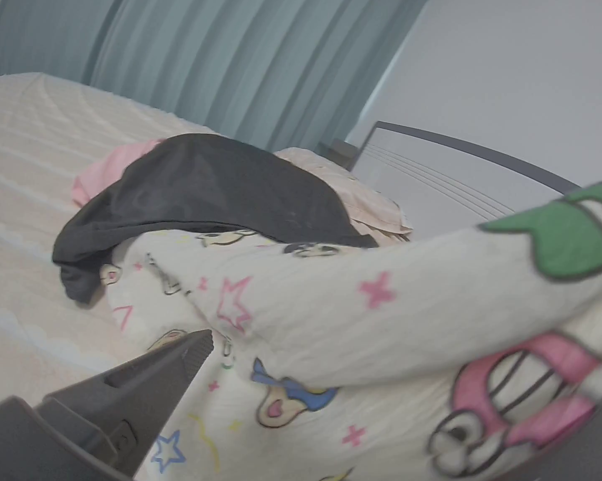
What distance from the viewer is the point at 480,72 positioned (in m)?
0.568

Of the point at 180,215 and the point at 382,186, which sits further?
the point at 382,186

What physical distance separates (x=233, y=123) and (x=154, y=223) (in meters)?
1.282

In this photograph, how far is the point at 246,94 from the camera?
1.117 metres

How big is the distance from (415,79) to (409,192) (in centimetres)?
74.7

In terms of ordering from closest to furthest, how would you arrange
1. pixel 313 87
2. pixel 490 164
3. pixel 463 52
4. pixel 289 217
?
1. pixel 289 217
2. pixel 490 164
3. pixel 463 52
4. pixel 313 87

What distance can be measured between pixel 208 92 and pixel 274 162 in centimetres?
108.6

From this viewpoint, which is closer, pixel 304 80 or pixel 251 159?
pixel 251 159

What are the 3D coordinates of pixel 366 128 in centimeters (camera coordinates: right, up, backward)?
(42.3, 72.9, -126.1)

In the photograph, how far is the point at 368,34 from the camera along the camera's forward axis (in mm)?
1055

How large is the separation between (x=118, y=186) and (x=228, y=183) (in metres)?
0.121

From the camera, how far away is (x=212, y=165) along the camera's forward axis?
0.250 metres

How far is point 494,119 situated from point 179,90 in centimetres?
155.1

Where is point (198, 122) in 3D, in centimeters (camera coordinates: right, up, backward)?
(-63.4, 70.4, -114.0)

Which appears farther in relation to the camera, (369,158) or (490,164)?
(369,158)

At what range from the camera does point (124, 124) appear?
462 mm

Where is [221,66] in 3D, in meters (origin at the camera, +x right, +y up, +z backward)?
(-0.473, 0.997, -0.991)

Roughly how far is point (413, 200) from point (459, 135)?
0.321m

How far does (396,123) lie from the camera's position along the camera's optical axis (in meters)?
1.003

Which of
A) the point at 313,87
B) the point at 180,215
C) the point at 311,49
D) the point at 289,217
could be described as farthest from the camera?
the point at 313,87

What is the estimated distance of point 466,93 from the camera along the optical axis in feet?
2.076

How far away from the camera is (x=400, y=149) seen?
903mm

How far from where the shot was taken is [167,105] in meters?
1.032
